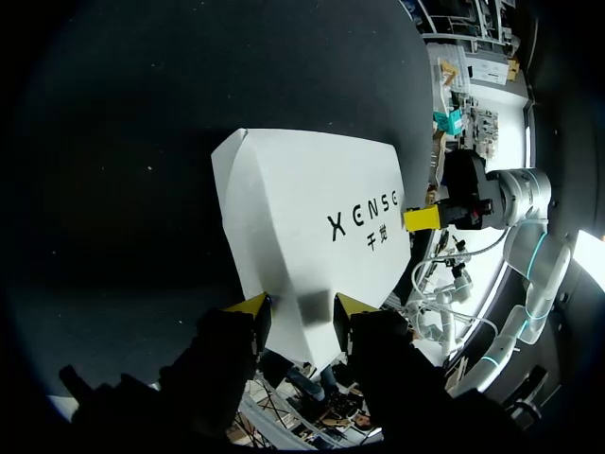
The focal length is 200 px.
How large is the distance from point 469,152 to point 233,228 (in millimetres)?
293

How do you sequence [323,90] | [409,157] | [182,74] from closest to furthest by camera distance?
[182,74]
[323,90]
[409,157]

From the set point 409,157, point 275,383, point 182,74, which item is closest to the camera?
point 182,74

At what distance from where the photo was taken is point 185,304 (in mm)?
121

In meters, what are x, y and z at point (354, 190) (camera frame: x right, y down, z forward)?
(0.035, -0.022, 0.135)

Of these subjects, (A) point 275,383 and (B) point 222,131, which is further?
(A) point 275,383

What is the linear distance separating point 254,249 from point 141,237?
73 mm

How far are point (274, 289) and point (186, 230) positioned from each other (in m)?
0.069

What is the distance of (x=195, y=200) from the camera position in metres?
0.113

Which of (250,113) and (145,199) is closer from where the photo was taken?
(145,199)

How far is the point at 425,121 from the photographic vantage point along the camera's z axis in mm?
439

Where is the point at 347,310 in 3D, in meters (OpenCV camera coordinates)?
(0.019, 0.040, 0.082)

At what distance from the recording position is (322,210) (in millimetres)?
106

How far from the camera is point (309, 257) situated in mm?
99

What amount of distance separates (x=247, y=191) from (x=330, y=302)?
0.077 meters

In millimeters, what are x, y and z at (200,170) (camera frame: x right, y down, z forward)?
(-64, -32, 110)

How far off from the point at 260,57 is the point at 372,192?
0.465 feet

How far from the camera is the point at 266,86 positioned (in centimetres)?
12.1

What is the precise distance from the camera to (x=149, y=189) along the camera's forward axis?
0.292ft

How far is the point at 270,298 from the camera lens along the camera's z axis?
103mm

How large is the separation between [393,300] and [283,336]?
1972 mm

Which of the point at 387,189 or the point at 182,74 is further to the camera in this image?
the point at 387,189

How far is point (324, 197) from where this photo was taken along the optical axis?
10.8cm
